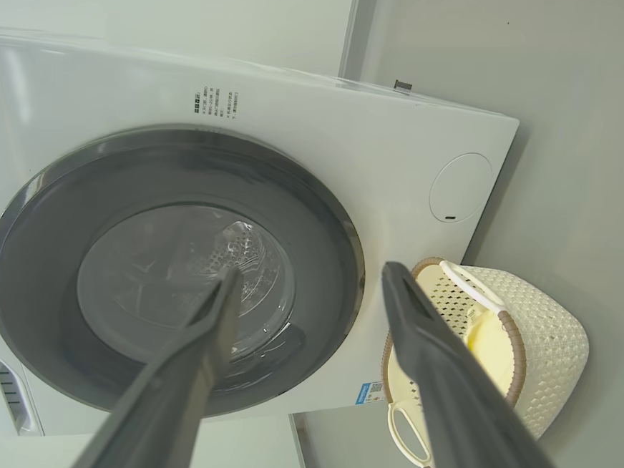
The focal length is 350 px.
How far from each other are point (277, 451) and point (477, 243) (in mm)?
1127

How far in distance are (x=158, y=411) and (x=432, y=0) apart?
0.95 metres

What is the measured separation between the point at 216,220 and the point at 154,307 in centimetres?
18.0

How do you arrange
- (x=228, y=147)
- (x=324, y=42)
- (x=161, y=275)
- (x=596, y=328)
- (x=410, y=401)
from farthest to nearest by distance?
(x=324, y=42) > (x=410, y=401) > (x=161, y=275) > (x=596, y=328) > (x=228, y=147)

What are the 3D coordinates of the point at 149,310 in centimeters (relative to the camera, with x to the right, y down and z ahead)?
(-24.5, 11.6, 53.8)

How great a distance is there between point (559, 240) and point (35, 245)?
2.123ft

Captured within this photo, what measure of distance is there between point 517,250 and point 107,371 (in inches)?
24.86

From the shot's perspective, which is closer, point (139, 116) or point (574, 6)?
point (139, 116)

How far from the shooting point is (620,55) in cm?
40.4

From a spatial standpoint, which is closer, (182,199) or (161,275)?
(182,199)

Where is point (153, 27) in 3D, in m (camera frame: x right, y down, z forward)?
(-0.389, -0.505, 0.859)

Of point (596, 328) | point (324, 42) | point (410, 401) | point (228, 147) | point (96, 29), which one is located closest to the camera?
point (228, 147)

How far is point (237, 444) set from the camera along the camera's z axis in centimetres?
130.8

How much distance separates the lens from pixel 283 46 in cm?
95.1

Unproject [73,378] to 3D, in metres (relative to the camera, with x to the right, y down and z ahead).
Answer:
(-0.340, 0.206, 0.505)

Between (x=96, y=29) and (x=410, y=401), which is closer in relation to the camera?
(x=410, y=401)

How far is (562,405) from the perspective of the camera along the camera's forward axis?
41.9 centimetres

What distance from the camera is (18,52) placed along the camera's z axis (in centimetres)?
31.7

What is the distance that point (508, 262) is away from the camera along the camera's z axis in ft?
1.80

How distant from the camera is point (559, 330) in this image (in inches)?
16.05

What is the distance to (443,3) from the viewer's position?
743mm

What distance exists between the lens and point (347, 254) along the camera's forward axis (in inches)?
18.91

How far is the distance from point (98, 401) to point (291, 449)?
1.01 metres
